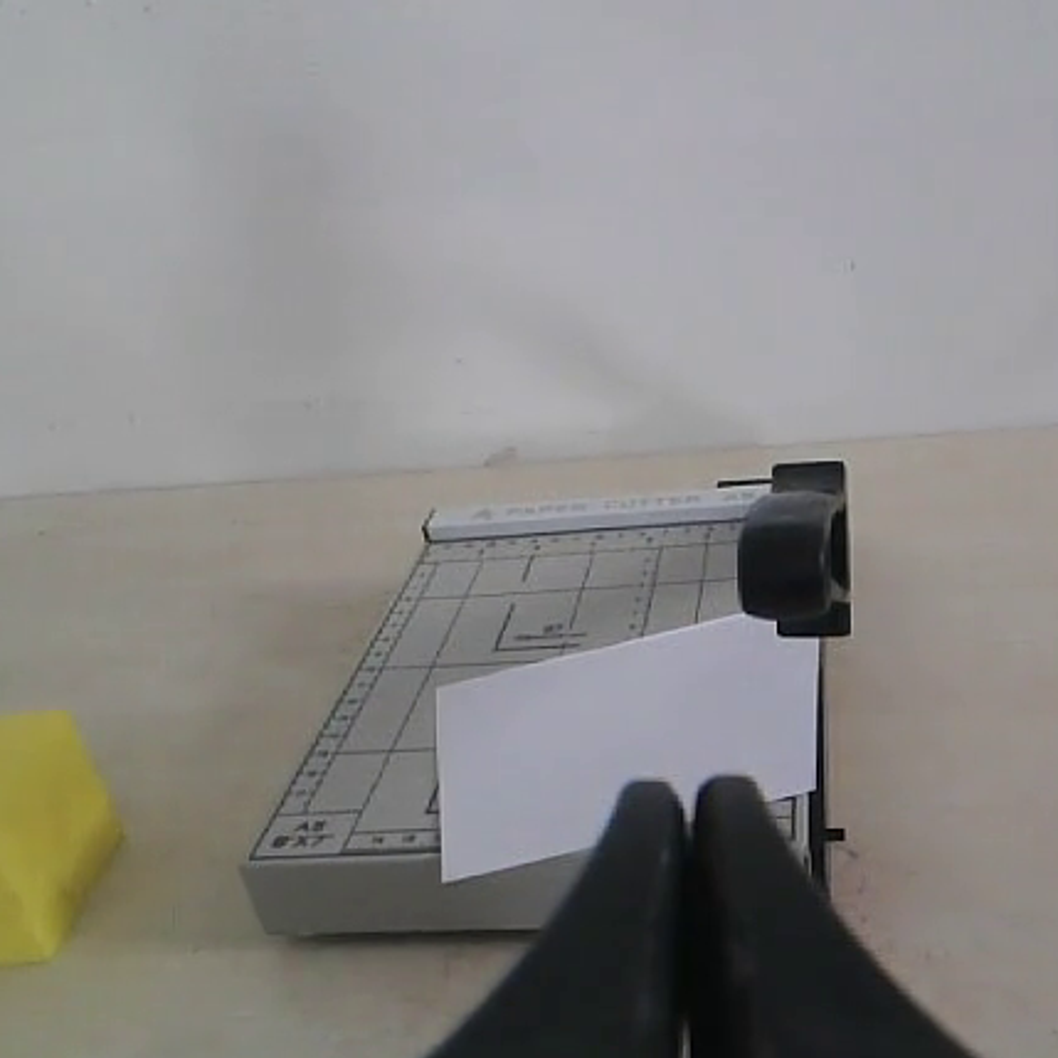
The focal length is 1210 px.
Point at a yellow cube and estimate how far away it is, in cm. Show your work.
Location: (16, 827)
Opposite edges: (16, 716), (16, 963)
Size in the image = 963 - 716 = 247 px
Physical size ≈ 8.2 cm
Depth = focal length × physical size / size in the image = 1210 × 8.2 / 247 = 40.2 cm
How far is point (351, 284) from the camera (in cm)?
67.9
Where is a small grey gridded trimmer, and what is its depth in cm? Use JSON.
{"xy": [541, 580], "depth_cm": 51.7}
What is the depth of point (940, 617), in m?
0.523
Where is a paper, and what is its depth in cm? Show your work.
Location: (541, 741)
Opposite edges: (440, 786), (818, 691)
Size in the image = √((818 - 440)² + (786 - 691)²) = 390 px
Physical size ≈ 13.1 cm
Depth = focal length × physical size / size in the image = 1210 × 13.1 / 390 = 40.6 cm
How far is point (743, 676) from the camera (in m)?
0.435
